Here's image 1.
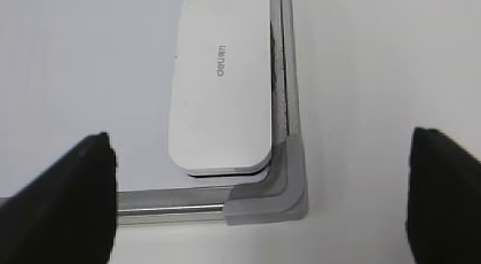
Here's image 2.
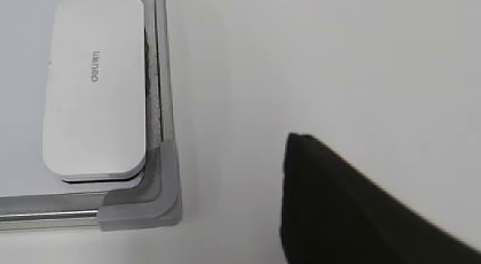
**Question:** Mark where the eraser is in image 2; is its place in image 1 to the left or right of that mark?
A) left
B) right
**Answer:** B

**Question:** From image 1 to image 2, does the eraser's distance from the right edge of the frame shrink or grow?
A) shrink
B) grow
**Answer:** B

